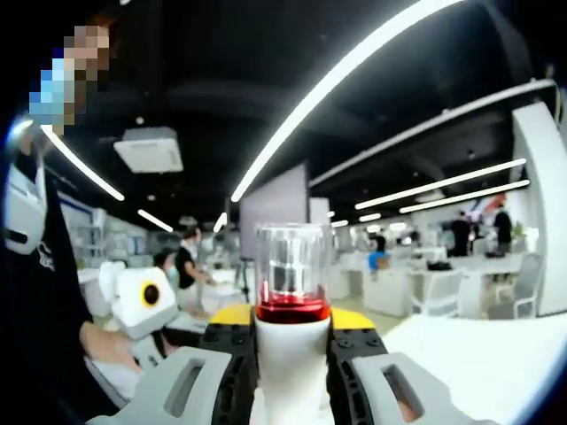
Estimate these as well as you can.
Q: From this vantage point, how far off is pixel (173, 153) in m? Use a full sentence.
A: In this image, the depth of pixel (173, 153) is roughly 2.1 meters.
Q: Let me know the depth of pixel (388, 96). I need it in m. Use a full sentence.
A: From the look of it, pixel (388, 96) is 1.8 meters from the camera.
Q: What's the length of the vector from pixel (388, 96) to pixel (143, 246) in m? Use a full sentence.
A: Pixel (388, 96) and pixel (143, 246) are 6.7 meters apart.
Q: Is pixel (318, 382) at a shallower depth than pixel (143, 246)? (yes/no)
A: yes
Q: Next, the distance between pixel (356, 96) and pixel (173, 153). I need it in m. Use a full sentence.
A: The real-world distance between pixel (356, 96) and pixel (173, 153) is approximately 2.6 meters.
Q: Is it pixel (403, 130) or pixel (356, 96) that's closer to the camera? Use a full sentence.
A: Of pixel (403, 130) and pixel (356, 96), the camera is closer to pixel (356, 96).
